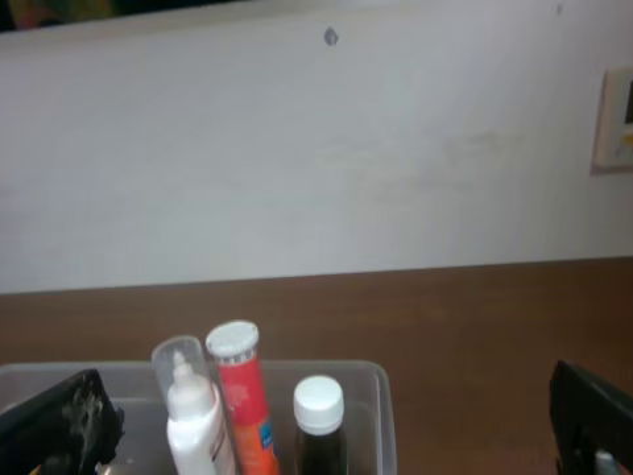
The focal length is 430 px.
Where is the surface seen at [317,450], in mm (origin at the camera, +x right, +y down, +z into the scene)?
(0, 126, 253)

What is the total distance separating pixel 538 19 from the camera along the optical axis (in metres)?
0.52

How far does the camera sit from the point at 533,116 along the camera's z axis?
22.01 inches

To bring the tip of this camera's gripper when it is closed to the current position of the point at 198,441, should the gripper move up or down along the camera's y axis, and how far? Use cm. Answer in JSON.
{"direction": "down", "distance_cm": 8.7}

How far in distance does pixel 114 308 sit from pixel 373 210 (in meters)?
0.41

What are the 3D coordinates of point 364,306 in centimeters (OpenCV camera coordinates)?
(6.3, 9.1, 56.2)

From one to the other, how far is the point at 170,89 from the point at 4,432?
1.931 ft

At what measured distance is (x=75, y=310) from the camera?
629 millimetres

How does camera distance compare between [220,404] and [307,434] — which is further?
[220,404]

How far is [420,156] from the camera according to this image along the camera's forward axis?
0.59m

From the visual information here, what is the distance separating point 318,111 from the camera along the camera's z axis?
1.897ft

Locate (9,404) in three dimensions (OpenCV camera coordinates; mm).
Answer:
(-249, 136, 342)

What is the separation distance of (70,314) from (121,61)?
0.37 metres

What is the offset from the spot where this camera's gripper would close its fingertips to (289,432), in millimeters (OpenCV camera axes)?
(-19, 111, 224)

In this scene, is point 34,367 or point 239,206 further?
point 239,206

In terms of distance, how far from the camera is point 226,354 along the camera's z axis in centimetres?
26.5

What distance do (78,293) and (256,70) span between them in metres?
0.46

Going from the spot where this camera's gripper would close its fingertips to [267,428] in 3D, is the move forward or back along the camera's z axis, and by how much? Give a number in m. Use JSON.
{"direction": "forward", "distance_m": 0.198}

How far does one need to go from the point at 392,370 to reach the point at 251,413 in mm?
202

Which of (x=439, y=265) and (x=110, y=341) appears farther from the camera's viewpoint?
(x=439, y=265)

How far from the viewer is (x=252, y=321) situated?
0.56m

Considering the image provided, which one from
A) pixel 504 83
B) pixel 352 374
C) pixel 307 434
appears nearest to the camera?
pixel 307 434

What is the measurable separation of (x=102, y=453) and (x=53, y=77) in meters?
0.66

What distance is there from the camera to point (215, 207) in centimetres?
64.3

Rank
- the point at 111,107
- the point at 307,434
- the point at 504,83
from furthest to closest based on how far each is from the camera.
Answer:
the point at 111,107 > the point at 504,83 > the point at 307,434

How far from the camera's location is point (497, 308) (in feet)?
1.74

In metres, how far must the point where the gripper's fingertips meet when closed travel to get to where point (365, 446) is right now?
0.26
